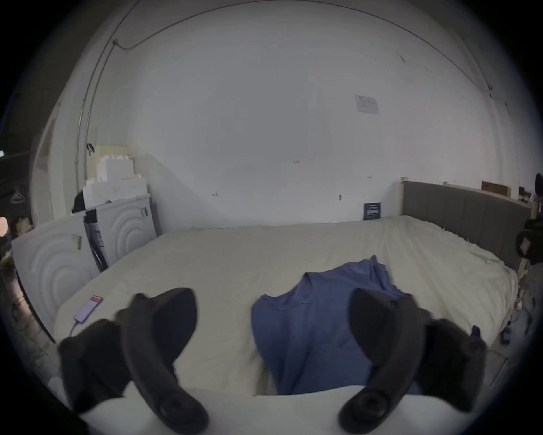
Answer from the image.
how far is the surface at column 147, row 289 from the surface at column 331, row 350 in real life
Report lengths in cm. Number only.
62.3

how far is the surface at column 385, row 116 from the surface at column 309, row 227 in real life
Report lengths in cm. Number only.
120.4

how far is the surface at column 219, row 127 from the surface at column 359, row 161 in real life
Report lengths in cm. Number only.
114.1

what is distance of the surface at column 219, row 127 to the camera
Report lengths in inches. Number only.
42.8

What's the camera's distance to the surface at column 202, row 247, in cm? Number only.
82.9

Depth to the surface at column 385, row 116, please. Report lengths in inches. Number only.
38.9

